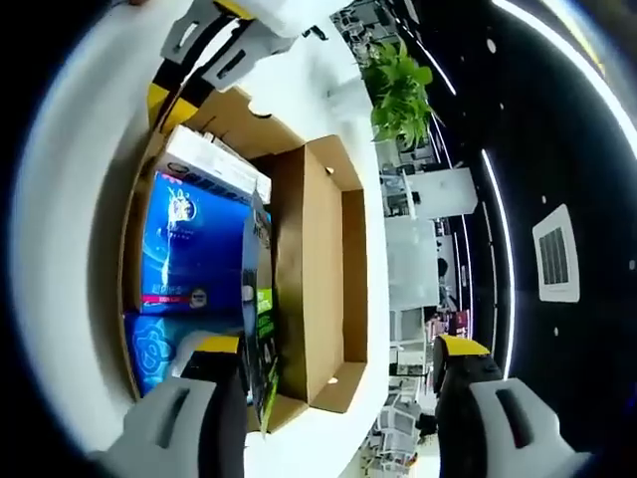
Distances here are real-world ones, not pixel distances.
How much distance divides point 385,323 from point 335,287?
0.652m

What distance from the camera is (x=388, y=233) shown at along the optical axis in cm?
105.6

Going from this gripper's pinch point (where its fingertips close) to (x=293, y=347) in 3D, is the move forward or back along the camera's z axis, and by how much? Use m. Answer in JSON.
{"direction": "forward", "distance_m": 0.059}

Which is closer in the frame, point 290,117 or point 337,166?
point 337,166

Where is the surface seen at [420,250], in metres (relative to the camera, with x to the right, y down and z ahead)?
(0.450, 0.038, 1.020)

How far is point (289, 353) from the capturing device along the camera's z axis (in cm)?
18.6

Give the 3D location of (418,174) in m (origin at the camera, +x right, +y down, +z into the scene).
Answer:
(2.204, -1.765, 4.918)

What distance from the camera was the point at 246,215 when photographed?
188mm

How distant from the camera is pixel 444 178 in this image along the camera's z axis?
4650 mm

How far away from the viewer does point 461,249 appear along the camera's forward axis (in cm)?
449.5

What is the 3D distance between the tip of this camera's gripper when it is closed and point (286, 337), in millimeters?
93

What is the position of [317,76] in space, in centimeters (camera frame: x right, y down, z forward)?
(-5.1, -52.1, 50.2)

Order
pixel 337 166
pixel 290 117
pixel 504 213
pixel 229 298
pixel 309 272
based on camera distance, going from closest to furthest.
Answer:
1. pixel 229 298
2. pixel 309 272
3. pixel 337 166
4. pixel 290 117
5. pixel 504 213

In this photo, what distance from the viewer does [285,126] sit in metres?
0.197

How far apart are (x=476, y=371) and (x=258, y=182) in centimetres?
22.1

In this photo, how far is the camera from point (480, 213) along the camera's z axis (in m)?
4.167

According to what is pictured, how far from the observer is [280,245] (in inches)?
8.31

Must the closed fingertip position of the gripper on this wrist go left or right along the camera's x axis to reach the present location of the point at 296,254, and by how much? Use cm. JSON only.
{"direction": "left", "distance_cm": 4.8}

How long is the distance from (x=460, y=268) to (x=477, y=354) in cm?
538.5

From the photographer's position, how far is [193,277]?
127mm

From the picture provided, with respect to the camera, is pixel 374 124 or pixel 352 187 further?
pixel 374 124

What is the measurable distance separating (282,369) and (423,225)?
40.68 inches

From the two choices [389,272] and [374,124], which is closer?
[374,124]

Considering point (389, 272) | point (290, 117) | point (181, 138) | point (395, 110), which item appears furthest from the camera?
point (389, 272)

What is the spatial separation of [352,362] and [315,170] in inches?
11.83

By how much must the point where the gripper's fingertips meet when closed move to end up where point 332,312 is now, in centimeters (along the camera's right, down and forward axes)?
(-1.2, 3.9, 14.9)

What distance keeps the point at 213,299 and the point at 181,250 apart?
0.150 ft
